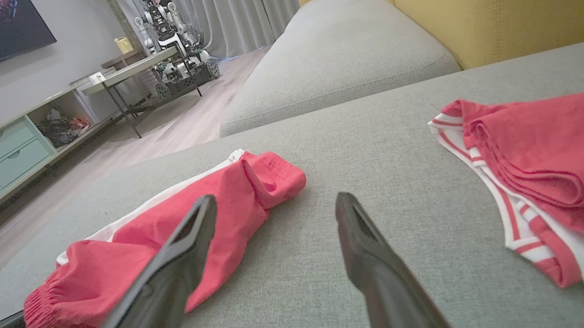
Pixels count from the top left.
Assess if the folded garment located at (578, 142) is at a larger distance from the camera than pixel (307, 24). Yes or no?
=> No
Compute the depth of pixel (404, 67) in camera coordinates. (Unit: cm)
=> 59.8
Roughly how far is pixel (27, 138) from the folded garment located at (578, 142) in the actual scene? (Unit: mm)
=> 2441
